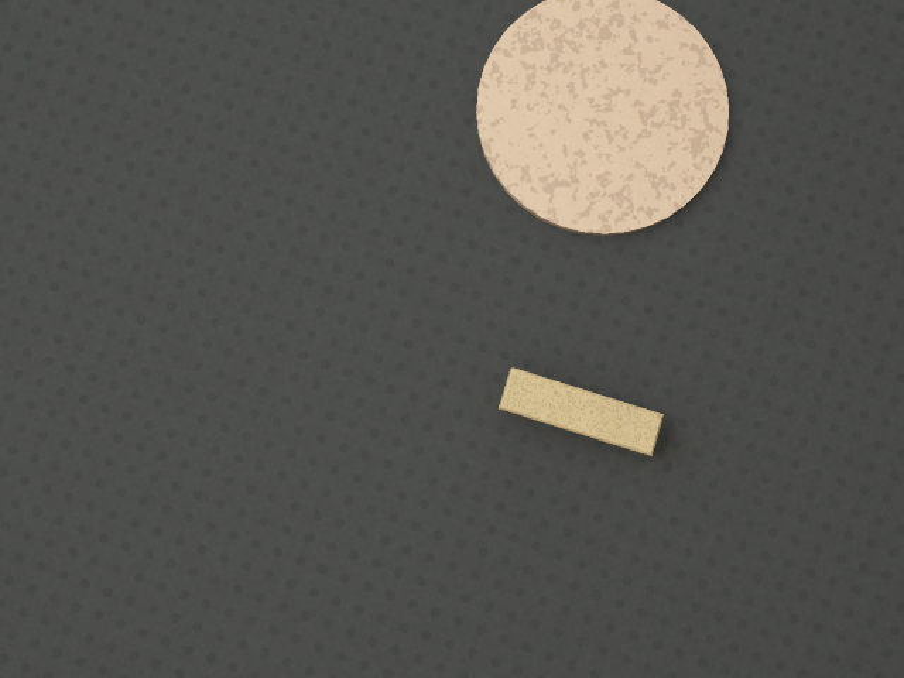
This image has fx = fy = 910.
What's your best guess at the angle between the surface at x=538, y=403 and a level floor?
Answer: 0°.
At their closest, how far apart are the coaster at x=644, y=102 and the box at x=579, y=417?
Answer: 2.4 in.
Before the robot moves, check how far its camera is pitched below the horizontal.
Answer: 85°.
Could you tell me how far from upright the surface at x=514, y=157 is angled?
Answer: 90°.
